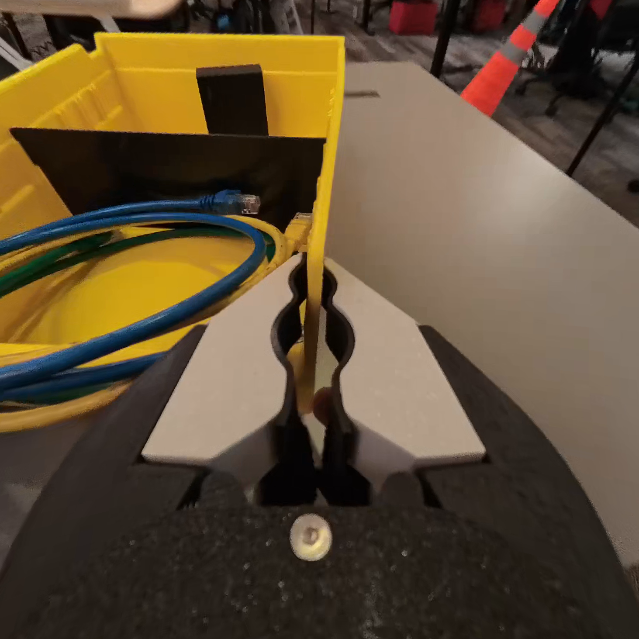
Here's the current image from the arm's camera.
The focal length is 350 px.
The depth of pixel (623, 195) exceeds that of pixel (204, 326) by 157.5cm.
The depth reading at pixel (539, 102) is 243.3cm.
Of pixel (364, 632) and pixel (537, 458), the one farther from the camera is pixel (537, 458).
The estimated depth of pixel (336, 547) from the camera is 5.2cm.
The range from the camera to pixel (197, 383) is 8.0cm.
